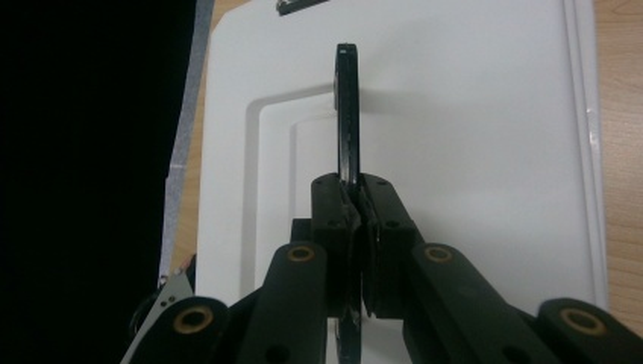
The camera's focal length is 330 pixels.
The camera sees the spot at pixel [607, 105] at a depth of 9.1 inches.
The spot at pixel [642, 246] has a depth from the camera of 8.5 inches.
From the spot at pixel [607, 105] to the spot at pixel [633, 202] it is 2.7 inches.
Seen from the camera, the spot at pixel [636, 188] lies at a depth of 8.7 inches.
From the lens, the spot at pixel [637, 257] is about 8.5 inches away.
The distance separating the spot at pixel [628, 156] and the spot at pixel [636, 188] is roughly 0.9 inches.
